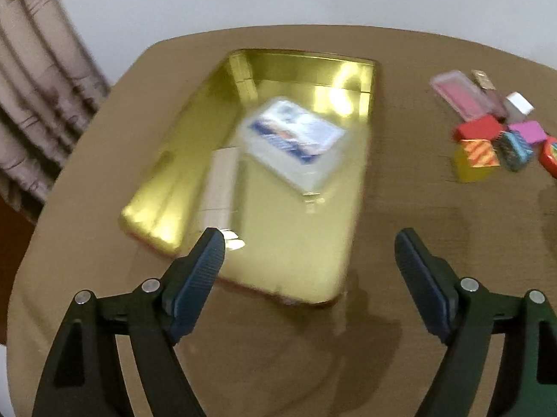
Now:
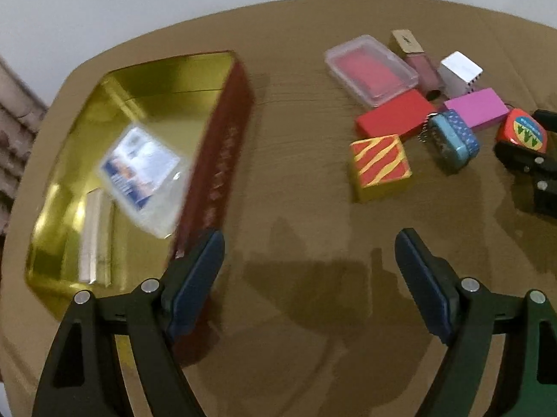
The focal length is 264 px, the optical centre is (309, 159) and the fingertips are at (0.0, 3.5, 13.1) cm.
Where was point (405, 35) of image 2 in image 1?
[482, 75]
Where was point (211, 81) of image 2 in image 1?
[357, 80]
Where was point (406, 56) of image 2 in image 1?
[483, 90]
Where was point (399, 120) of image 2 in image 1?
[483, 132]
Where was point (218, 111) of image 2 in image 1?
[375, 104]
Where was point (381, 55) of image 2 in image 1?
[467, 86]
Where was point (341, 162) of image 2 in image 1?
[445, 155]
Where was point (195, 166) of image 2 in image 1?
[367, 136]
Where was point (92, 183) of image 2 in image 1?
[219, 143]
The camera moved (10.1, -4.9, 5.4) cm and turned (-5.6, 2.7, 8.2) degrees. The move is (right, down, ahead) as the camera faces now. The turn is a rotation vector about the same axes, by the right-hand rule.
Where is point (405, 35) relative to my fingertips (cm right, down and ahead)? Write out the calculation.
In image 1: (482, 75)
Lens distortion: too large to triangulate
Estimated depth ≈ 22.4 cm
Right of the camera ≈ 9.4 cm
Down from the camera ≈ -12.0 cm
From the fingertips = (right, down, depth) − fingertips = (9.4, -12.0, 22.4) − (0.0, 3.5, 13.1) = (9.4, -15.5, 9.3) cm
Between the fingers? no
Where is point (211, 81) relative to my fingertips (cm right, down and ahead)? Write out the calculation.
In image 1: (357, 80)
Lens distortion: small
Without the rotation = (357, 80) rotated by (5.6, -2.7, -8.2) degrees = (332, 46)
Disparity in x = 332 − 211 = 121 px
Pixels from centre = 332 − 309 = 23 px
Depth = (focal length × move right − pixels from centre × move ahead) / disparity = (264 × 10.1 − 23 × 5.4) / 121 = (2666.4 − 124.2) / 121 = 2542.2 / 121 = 21.0 cm
Right of the camera ≈ -8.5 cm
Down from the camera ≈ -6.7 cm
From the fingertips = (right, down, depth) − fingertips = (-8.5, -6.7, 21.0) − (0.0, 3.5, 13.1) = (-8.5, -10.2, 7.9) cm
Between the fingers? no
